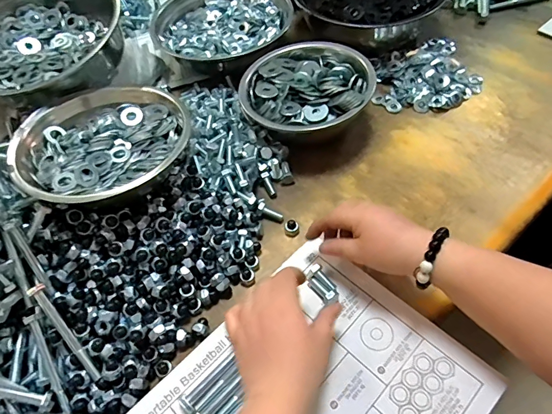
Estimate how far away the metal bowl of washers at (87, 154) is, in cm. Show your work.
Opposite edges: (10, 177), (190, 117)
True span ≈ 21.0 cm
Apparent span = √((190 - 10)² + (177 - 117)²) = 190 px
Focal length ≈ 400 px
Distance from the camera = focal length × true span / apparent span = 400 × 21.0 / 190 = 44.2 cm
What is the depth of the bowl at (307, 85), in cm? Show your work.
Opposite edges: (238, 90), (375, 90)
True span ≈ 18.5 cm
Apparent span = 375 - 238 = 137 px
Distance from the camera = focal length × true span / apparent span = 400 × 18.5 / 137 = 54.0 cm
